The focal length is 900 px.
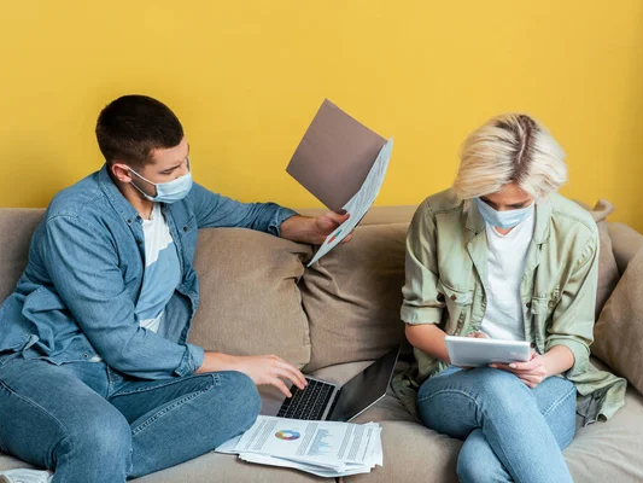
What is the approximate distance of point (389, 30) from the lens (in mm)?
2750

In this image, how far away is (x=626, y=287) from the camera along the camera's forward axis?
231cm

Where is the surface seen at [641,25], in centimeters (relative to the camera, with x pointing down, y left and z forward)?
(-68, -101, 285)

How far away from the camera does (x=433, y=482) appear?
78.2 inches

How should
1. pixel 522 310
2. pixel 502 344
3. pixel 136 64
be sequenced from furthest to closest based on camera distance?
pixel 136 64
pixel 522 310
pixel 502 344

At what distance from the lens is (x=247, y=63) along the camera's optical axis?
8.89 ft

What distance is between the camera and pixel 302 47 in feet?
8.94

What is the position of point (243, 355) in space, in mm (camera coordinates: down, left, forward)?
(299, 206, 2354)

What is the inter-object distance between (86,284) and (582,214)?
1193 mm

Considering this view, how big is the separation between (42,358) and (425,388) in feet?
3.01

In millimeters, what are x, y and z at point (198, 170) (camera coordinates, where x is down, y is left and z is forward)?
(-219, 381, 2776)

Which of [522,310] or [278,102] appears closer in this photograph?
[522,310]

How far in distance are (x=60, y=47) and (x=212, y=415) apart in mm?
1229

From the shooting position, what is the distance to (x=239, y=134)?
277 cm

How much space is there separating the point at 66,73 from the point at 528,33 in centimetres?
141

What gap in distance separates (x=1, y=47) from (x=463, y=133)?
1.43m

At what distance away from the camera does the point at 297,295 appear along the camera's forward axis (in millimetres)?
2462

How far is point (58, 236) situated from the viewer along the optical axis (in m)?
2.08

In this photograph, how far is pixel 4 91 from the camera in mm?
2609

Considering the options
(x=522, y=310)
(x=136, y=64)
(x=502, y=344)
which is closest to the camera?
(x=502, y=344)

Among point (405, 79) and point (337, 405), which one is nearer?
point (337, 405)

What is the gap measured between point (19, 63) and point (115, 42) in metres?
0.28

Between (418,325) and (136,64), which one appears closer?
(418,325)
